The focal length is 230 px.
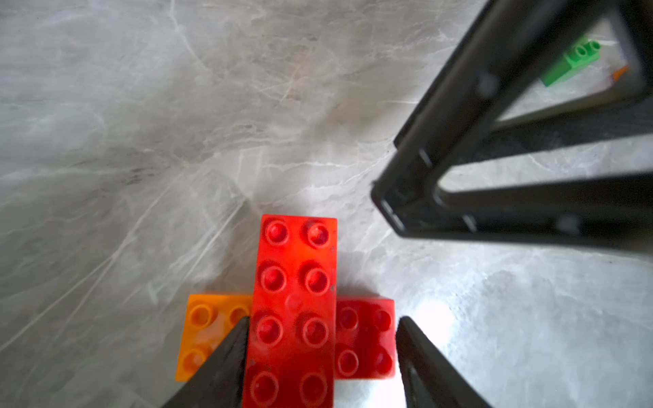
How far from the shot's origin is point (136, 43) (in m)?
0.15

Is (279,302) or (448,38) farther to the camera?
(448,38)

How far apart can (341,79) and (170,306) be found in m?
0.17

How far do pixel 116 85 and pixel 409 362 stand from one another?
0.21 m

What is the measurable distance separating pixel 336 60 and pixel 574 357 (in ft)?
0.76

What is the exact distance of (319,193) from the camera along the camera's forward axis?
0.14 metres

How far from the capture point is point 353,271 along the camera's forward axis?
0.434 ft

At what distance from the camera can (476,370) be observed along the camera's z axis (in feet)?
0.42

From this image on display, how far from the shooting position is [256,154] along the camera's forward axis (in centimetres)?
14.3

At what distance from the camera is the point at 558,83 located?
189mm

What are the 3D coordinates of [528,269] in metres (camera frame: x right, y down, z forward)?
(0.129, 0.040, 0.146)

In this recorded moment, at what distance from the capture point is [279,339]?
0.259 ft

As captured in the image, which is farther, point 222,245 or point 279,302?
point 222,245

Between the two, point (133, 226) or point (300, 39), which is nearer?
point (133, 226)

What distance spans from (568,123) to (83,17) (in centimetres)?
26.5

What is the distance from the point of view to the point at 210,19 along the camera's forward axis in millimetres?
165

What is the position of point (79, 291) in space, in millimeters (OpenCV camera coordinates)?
(-123, 42, 114)

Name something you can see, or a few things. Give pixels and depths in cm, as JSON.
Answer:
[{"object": "orange brick", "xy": [205, 328], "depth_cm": 10.0}]
